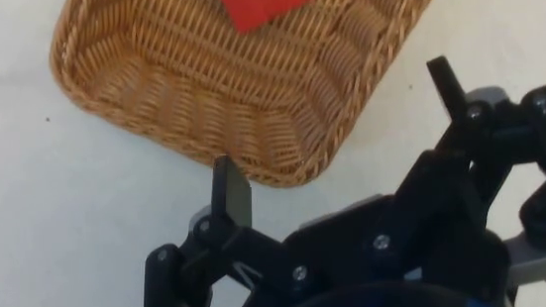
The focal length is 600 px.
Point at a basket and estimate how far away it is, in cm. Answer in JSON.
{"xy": [149, 51], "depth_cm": 42.3}
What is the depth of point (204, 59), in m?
0.422
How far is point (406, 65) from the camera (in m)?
0.428
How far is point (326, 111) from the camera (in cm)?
40.2
